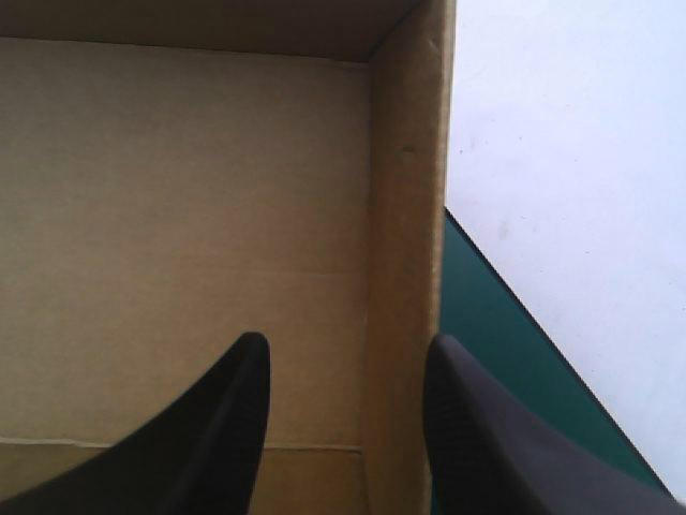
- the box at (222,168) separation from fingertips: 134 mm
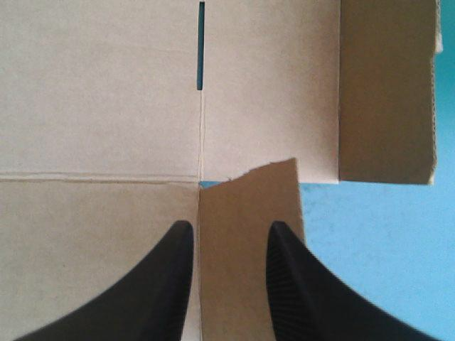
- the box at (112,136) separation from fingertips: 126 mm
